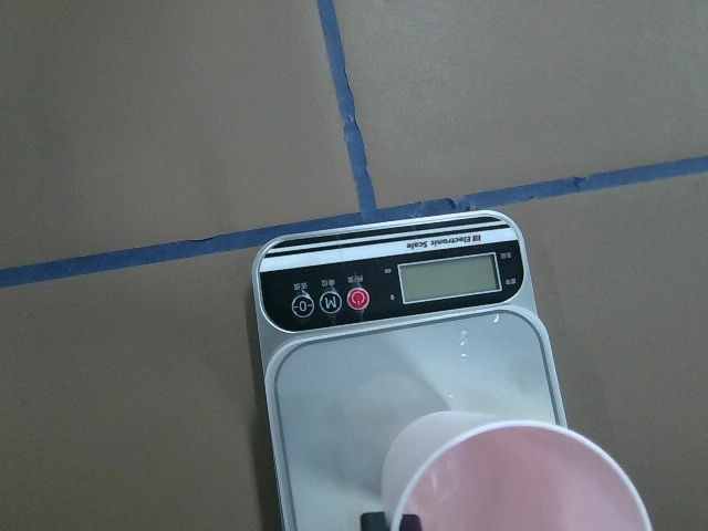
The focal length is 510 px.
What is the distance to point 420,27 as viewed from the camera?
31.6cm

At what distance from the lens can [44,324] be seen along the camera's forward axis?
275 millimetres

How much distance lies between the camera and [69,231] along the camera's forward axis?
0.283 metres

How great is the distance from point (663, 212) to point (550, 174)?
75mm

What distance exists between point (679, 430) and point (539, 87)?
22.1 cm

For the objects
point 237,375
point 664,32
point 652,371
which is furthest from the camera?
point 664,32

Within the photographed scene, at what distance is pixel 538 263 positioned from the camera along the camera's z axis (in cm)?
30.4

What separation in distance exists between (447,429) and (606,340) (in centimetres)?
14.1

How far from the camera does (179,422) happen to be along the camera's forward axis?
0.275 metres

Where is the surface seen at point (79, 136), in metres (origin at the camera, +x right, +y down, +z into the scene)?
(-0.155, -0.074, 0.290)

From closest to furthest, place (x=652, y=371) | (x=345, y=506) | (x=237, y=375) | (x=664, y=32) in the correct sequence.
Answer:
1. (x=345, y=506)
2. (x=237, y=375)
3. (x=652, y=371)
4. (x=664, y=32)

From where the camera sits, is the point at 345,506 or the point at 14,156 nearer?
the point at 345,506

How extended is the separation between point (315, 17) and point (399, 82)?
0.064 meters

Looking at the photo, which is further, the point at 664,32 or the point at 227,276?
the point at 664,32

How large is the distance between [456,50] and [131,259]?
8.99 inches

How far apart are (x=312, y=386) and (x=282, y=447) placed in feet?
0.104

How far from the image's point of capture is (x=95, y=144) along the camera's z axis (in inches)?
11.41

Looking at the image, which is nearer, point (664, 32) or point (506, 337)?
point (506, 337)

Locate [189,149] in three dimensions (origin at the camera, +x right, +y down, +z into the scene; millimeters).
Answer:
(-94, -68, 294)

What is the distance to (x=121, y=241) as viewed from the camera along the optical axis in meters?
0.284

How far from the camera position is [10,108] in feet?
0.946

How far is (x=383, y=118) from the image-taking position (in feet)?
1.005

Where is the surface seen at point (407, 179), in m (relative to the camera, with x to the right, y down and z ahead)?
(0.031, -0.052, 0.303)
